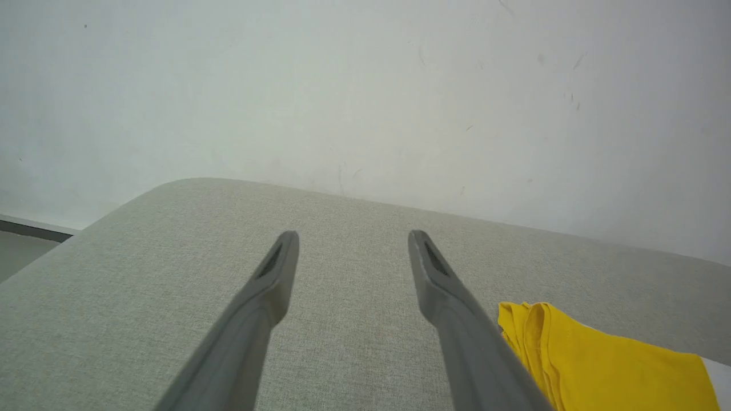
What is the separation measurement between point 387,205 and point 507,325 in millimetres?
254

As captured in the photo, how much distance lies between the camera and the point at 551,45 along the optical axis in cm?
46.2

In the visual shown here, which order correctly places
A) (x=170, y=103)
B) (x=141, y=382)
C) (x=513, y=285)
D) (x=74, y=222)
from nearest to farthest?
1. (x=141, y=382)
2. (x=513, y=285)
3. (x=170, y=103)
4. (x=74, y=222)

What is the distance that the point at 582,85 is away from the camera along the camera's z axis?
0.487 metres

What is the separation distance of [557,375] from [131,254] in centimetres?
40.4

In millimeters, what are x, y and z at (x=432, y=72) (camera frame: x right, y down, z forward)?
(124, -227, 506)

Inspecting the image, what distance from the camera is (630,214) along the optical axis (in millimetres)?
596

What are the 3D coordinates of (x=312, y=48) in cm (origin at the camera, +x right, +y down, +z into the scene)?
(-9.3, -27.3, 50.8)

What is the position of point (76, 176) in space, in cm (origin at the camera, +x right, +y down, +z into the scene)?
(-75.5, -5.9, 71.2)

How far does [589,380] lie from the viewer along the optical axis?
201mm

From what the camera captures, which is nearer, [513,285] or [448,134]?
[513,285]

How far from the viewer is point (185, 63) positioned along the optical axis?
54.4 centimetres

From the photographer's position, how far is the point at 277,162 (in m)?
0.637

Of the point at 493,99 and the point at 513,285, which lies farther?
the point at 493,99

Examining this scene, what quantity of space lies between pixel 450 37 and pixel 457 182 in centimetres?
27.9

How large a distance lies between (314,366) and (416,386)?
0.075 metres

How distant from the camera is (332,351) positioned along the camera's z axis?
0.706 feet

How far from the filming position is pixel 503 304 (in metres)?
0.265

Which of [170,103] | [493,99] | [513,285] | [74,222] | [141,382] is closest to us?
[141,382]

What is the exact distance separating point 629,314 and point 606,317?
2.9 cm

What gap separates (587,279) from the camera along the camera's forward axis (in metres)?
0.321

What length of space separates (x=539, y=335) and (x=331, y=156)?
1.601 ft

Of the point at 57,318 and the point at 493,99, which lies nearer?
the point at 57,318
